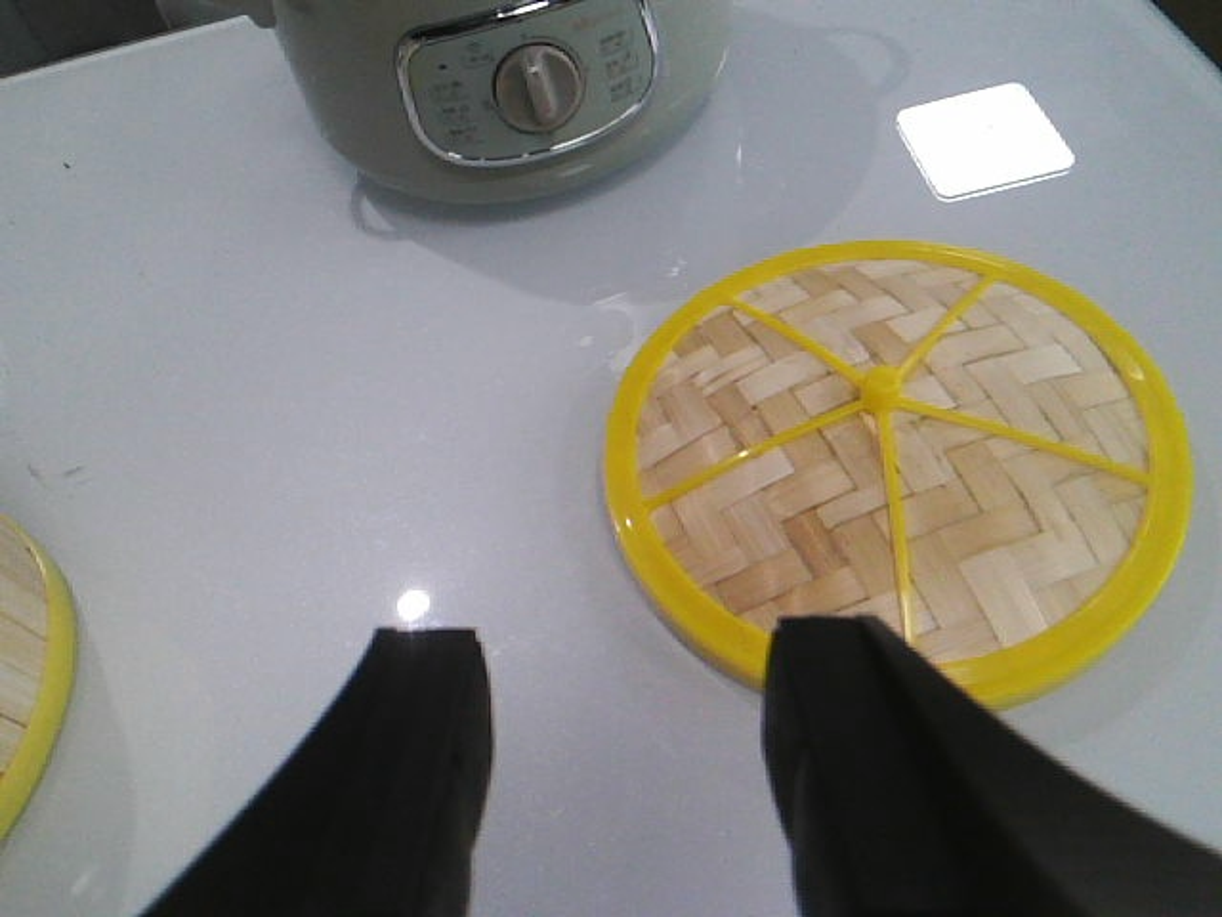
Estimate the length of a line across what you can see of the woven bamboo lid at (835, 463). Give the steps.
Actual span ≈ 21.5 cm
Endpoints: (607, 445), (1187, 492)
Span in the image = √((1187 - 607)² + (492 - 445)²) = 582 px
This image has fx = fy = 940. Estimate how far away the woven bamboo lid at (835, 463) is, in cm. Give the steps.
Depth = focal length · actual span / span in the image = 940 · 21.5 / 582 = 34.7 cm
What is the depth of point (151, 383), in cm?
48.4
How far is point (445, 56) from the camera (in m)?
0.418
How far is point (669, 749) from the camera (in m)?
0.335
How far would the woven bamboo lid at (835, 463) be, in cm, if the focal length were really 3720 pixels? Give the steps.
Depth = focal length · actual span / span in the image = 3720 · 21.5 / 582 = 137.4 cm
